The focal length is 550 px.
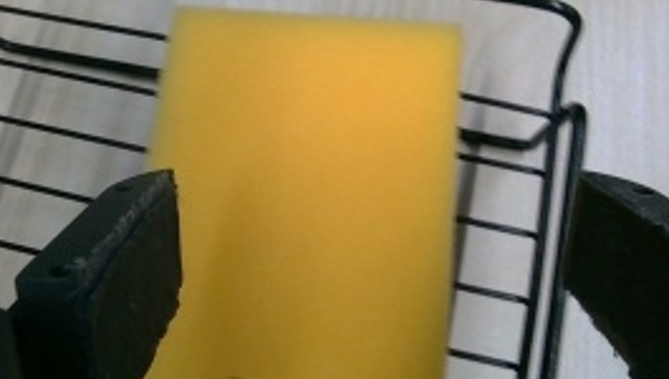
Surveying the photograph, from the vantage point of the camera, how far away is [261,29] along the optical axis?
13.2 centimetres

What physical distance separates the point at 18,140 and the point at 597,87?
20.5 centimetres

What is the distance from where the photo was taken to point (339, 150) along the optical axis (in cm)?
12.6

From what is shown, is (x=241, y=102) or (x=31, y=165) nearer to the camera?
(x=241, y=102)

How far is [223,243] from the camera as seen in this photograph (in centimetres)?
12.3

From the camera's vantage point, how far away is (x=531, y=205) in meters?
0.18

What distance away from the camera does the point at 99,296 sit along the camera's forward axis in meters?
0.07

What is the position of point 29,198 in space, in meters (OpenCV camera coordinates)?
(-0.105, 0.003, 0.186)

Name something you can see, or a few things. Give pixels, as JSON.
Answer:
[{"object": "basket wire", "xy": [554, 180]}, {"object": "sponge", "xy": [309, 218]}]

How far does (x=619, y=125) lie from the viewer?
0.19 m

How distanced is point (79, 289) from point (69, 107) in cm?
15.0

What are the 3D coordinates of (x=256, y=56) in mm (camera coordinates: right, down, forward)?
(-19, -32, 131)

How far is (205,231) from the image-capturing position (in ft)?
0.41

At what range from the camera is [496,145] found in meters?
0.19

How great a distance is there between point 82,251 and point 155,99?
0.13 m

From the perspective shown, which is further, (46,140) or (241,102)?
(46,140)

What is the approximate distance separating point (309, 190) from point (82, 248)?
0.203ft

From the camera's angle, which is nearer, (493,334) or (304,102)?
(304,102)
